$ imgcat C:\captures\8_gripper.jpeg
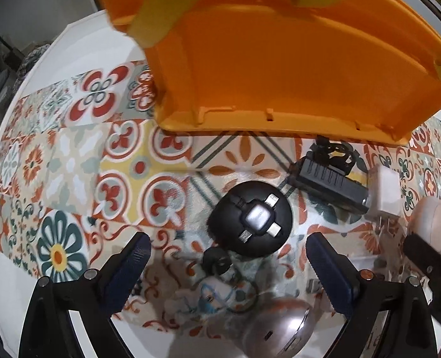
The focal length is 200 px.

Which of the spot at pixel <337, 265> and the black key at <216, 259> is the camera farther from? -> the black key at <216, 259>
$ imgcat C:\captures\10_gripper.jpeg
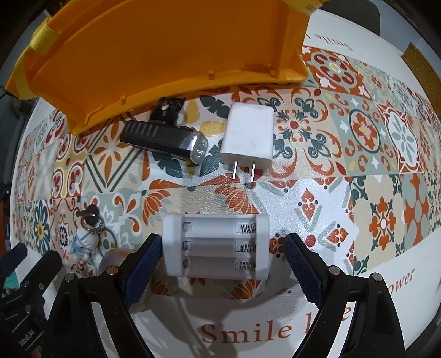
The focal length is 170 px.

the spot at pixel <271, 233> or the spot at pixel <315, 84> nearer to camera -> the spot at pixel <271, 233>
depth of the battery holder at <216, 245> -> about 117 millimeters
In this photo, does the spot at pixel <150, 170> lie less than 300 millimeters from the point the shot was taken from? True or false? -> true
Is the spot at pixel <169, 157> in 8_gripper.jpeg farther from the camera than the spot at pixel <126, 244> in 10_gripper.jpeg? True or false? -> true
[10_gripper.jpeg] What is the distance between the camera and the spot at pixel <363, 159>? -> about 125 millimeters
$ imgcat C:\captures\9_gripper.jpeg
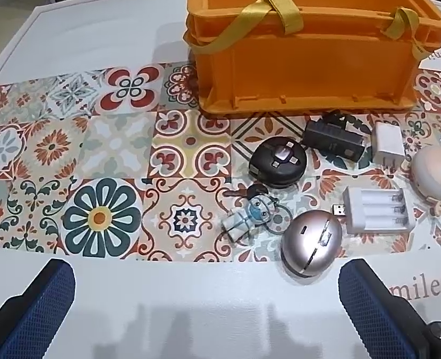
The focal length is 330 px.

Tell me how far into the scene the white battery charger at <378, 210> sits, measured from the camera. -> about 312 millimeters
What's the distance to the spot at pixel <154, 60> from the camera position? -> about 465 millimeters
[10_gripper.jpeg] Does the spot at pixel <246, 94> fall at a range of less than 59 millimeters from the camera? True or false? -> false
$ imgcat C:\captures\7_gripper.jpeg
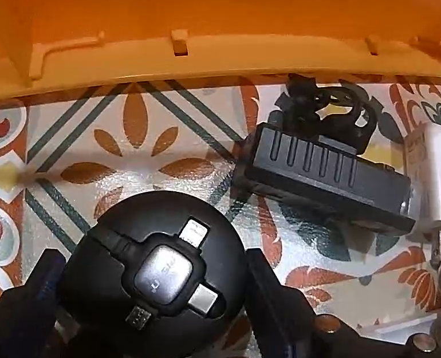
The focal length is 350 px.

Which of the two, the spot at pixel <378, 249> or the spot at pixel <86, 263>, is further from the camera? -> the spot at pixel <378, 249>
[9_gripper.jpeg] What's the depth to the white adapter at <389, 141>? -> about 339 millimeters
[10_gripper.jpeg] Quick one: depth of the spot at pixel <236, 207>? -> about 128 millimeters
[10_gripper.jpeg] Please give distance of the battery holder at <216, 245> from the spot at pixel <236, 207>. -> about 32 millimeters
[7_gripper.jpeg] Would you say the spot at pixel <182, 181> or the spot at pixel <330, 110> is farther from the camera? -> the spot at pixel <330, 110>
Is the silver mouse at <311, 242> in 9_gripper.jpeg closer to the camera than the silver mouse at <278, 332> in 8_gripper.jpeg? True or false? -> false
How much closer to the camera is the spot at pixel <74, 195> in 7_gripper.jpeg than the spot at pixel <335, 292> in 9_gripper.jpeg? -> 155 millimeters
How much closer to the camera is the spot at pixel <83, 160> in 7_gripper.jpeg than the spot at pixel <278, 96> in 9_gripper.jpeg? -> 252 millimeters
